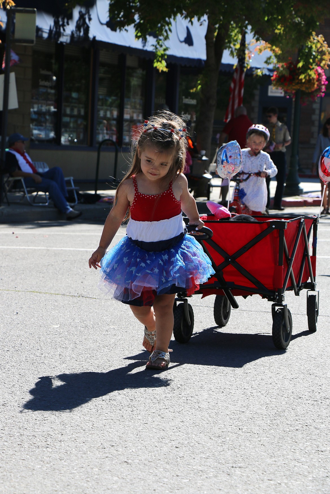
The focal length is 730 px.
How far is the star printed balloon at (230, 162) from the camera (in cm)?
653.5
